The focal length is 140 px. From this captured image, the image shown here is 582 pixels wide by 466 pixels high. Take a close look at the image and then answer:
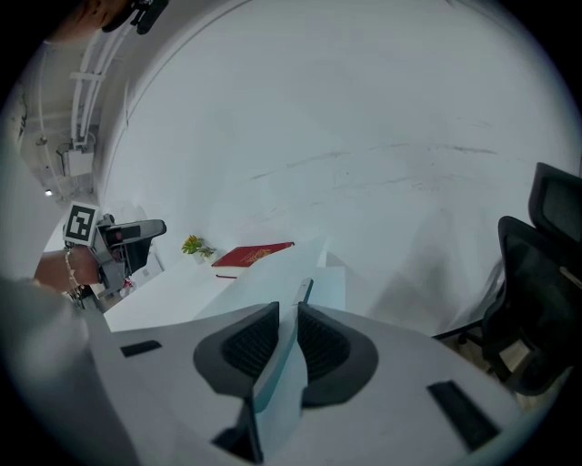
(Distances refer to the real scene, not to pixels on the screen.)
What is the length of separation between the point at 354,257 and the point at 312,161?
361 mm

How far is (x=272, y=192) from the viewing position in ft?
1.558

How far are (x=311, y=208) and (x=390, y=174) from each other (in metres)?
0.278

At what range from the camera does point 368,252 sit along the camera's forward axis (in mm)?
450

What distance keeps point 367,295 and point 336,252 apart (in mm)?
247

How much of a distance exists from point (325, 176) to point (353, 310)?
0.585 metres

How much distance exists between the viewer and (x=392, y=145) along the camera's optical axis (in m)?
0.313

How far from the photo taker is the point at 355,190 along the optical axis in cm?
39.7

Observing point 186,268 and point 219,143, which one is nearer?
point 219,143

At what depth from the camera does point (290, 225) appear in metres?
0.499

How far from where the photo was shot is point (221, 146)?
1.502 feet

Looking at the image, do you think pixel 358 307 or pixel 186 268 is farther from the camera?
pixel 186 268

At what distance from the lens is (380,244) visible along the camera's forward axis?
428 mm

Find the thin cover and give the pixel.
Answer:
(274, 374)

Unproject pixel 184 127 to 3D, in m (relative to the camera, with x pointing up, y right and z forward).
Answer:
(0.516, -0.519, 0.461)

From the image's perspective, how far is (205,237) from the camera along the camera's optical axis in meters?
0.651

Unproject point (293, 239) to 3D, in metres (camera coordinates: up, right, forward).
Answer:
(-0.022, 0.008, 0.515)
